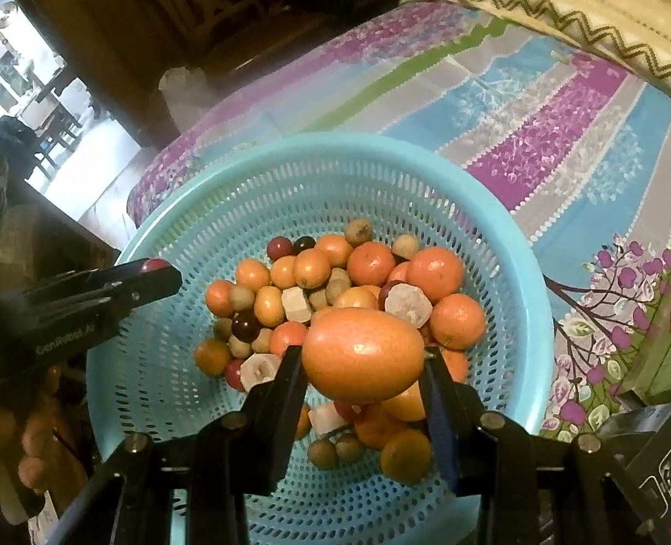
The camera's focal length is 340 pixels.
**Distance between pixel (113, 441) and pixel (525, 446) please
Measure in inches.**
10.4 in

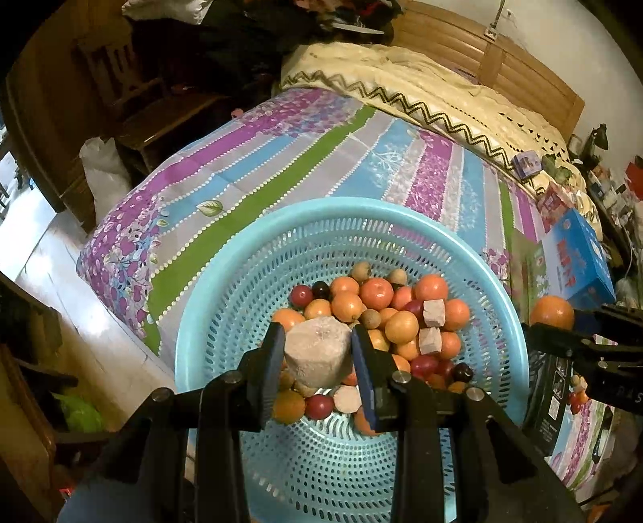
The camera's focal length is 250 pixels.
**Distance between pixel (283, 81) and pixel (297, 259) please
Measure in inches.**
33.7 in

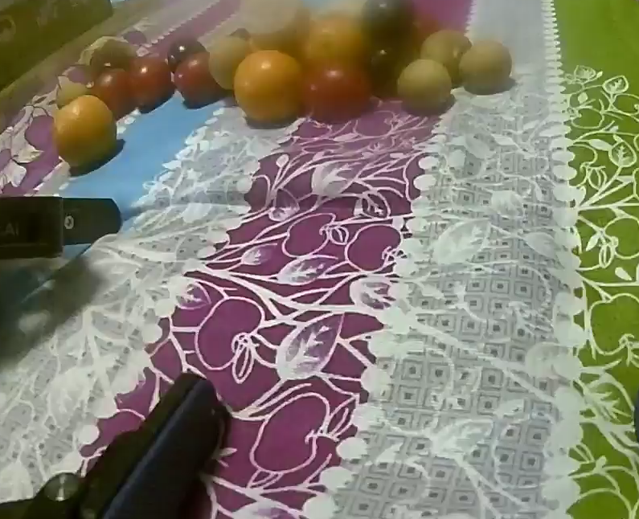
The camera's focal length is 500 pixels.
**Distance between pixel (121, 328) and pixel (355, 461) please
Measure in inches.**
3.4 in

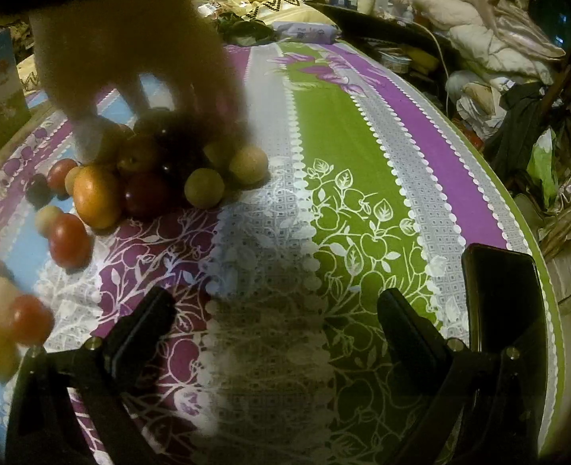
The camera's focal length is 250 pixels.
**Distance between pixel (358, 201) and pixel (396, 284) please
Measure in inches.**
2.1 in

